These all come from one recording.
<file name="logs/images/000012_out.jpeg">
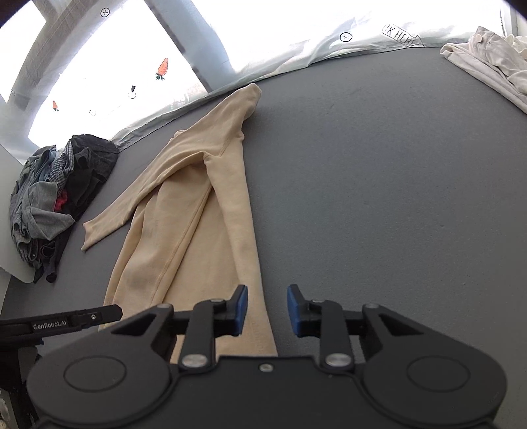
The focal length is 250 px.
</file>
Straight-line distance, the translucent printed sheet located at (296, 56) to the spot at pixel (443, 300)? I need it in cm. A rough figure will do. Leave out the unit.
53
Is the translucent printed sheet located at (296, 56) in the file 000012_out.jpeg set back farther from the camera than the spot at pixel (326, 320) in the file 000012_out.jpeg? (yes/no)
Yes
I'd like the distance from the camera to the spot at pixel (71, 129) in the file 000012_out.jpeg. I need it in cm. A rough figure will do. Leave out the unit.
61
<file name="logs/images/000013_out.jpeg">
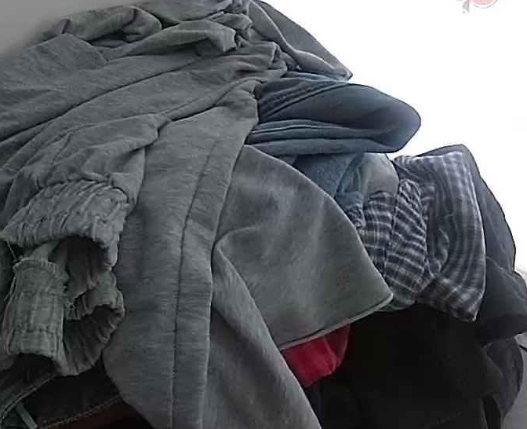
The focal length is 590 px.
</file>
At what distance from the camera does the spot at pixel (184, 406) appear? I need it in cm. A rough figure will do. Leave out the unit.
29
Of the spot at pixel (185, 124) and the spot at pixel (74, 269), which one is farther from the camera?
spot at pixel (185, 124)
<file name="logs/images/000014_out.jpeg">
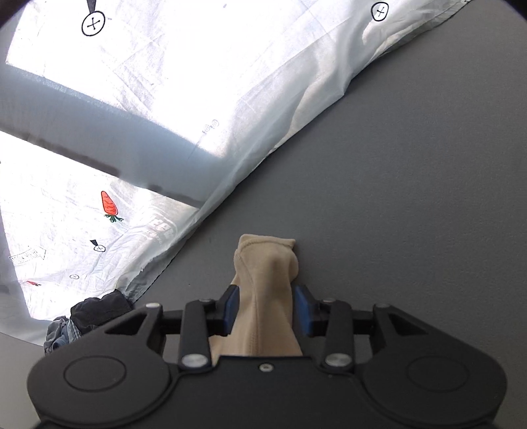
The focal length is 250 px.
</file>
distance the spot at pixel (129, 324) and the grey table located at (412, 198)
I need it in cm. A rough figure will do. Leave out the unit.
18
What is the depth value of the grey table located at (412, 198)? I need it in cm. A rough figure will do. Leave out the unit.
15
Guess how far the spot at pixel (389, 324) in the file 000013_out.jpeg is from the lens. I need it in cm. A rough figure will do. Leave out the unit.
40
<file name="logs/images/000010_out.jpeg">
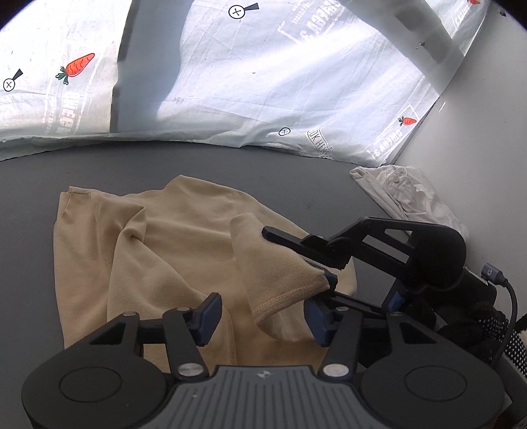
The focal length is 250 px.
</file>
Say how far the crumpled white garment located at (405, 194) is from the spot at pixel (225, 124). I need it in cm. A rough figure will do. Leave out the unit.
43
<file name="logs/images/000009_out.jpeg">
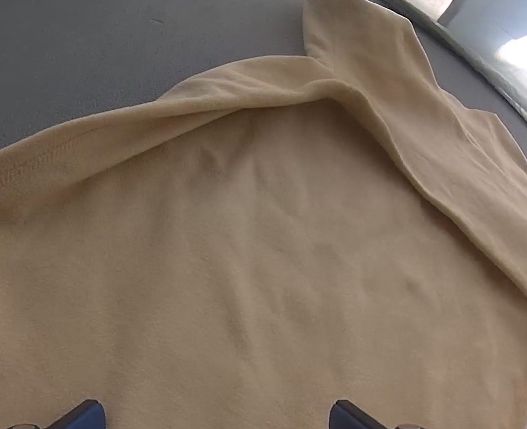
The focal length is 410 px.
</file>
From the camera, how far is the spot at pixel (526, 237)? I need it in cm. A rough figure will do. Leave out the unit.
28
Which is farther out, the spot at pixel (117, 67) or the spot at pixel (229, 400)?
spot at pixel (117, 67)
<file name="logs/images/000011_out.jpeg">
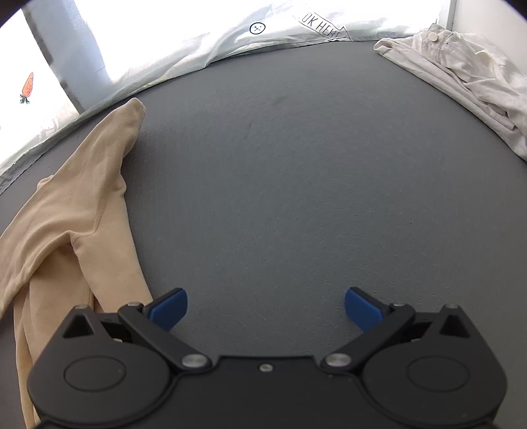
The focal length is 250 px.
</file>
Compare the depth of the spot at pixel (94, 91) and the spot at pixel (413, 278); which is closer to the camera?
spot at pixel (413, 278)
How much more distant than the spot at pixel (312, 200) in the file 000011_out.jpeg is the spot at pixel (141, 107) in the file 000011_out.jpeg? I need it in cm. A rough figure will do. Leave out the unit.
4
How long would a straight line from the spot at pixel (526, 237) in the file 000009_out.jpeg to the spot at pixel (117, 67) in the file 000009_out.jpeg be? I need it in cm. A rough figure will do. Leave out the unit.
32
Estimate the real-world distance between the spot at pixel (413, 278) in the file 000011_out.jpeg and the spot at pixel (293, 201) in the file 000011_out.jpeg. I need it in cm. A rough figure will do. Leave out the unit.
11
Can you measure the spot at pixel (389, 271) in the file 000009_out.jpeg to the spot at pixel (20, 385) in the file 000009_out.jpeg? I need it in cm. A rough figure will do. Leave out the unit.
20
